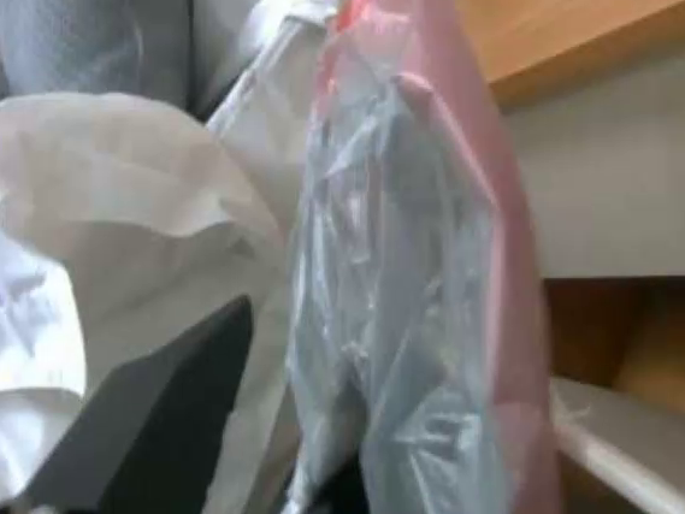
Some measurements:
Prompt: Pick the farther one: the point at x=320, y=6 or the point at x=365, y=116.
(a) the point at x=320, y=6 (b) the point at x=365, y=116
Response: a

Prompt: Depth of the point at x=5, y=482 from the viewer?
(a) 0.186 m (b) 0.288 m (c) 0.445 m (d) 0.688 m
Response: c

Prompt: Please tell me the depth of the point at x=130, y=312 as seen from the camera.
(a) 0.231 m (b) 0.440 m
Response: b

